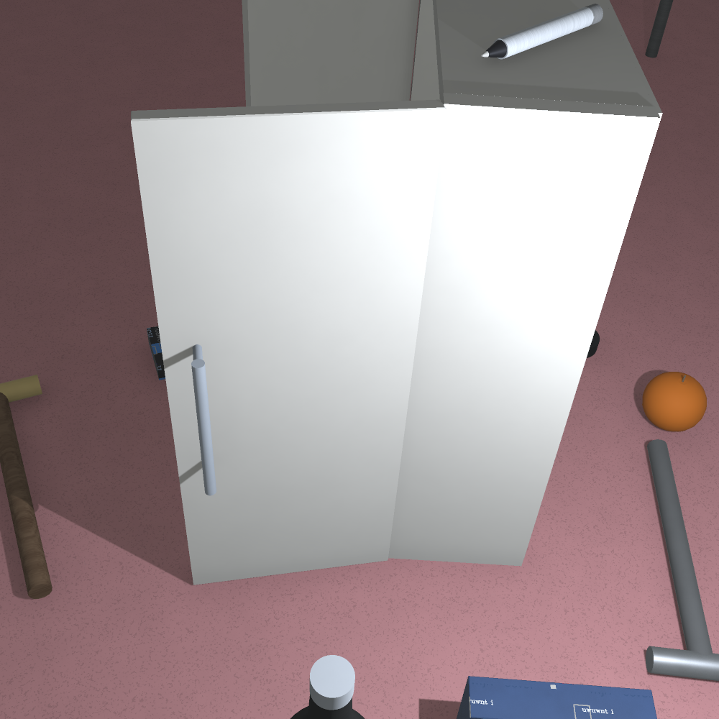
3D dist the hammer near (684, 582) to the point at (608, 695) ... 225 millimetres
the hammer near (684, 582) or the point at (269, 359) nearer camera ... the point at (269, 359)
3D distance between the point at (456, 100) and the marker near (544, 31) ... 130 millimetres
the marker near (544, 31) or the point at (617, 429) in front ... the marker near (544, 31)
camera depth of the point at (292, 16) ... 947 millimetres
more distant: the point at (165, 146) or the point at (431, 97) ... the point at (431, 97)
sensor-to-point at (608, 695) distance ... 801 millimetres
